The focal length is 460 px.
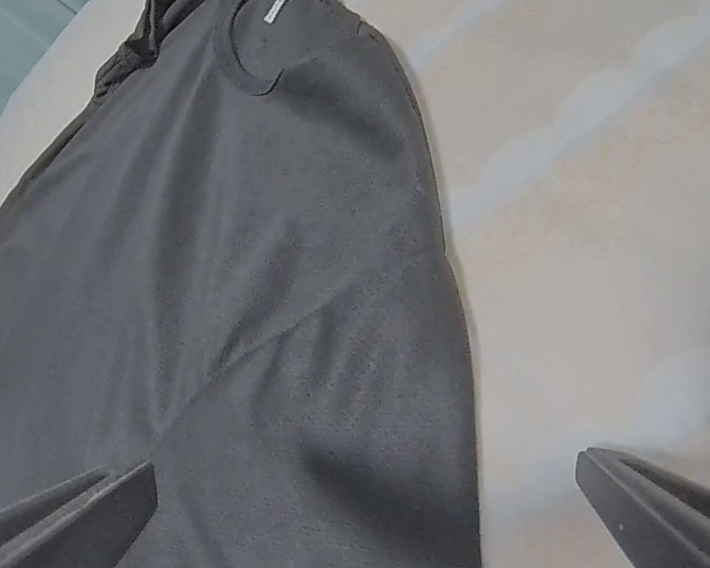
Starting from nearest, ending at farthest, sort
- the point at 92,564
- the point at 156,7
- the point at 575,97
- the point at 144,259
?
the point at 92,564 → the point at 575,97 → the point at 144,259 → the point at 156,7

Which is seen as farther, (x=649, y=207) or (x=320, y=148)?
(x=320, y=148)

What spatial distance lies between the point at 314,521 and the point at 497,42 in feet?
0.550

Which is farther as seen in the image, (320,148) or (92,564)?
(320,148)

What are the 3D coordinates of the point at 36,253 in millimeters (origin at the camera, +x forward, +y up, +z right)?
(333, 20, -260)

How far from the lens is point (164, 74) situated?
318 mm

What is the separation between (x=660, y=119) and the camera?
10.6cm

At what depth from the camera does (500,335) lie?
4.58 inches

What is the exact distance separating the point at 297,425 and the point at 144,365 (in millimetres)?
91

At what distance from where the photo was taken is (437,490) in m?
0.108

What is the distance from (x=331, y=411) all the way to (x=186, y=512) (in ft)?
0.212

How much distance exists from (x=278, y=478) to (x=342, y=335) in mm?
46

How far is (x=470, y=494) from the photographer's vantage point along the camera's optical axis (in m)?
0.107

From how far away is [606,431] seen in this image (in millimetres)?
95

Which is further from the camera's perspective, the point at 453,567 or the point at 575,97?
the point at 575,97

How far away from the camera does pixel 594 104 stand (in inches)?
4.72

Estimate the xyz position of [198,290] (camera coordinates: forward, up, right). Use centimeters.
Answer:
(18.8, -0.3, -6.5)

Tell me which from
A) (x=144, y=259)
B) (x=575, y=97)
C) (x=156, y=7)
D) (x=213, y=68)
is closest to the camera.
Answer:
(x=575, y=97)

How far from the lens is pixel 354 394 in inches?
5.00

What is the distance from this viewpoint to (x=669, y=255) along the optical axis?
3.83 inches

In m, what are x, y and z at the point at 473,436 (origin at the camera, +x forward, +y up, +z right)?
(0.111, -0.038, 0.029)

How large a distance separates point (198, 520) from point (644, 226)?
0.154 meters

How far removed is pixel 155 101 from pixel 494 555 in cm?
33.5
